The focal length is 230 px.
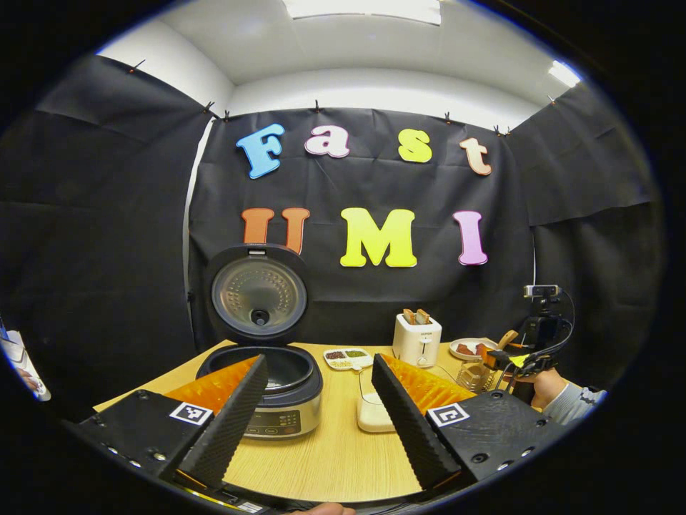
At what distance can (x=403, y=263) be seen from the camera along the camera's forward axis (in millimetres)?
1003

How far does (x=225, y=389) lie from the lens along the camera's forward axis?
0.09 m

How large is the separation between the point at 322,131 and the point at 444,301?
114.7 centimetres

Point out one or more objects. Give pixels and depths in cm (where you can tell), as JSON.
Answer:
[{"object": "rice cooker", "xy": [293, 393], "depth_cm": 28.7}, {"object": "worktop", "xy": [330, 465]}]

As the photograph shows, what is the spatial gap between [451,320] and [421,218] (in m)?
0.57

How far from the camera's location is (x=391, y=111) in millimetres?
1058

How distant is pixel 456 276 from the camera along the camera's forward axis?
38.58 inches

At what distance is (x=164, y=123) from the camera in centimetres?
66.2

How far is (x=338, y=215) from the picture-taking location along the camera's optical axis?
1.03 m

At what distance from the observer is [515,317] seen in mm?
942

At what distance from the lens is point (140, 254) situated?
0.67 m

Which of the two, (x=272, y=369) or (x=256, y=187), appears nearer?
(x=272, y=369)

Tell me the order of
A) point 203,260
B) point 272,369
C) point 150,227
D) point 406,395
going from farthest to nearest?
point 203,260
point 150,227
point 272,369
point 406,395

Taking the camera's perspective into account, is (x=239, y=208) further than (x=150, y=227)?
Yes

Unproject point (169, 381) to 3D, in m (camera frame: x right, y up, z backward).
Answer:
(-0.440, -0.365, -0.372)

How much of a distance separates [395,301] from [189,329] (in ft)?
3.32

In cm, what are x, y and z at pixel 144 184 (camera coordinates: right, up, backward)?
(-86.2, 37.0, -66.6)

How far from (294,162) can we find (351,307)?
84.4 cm
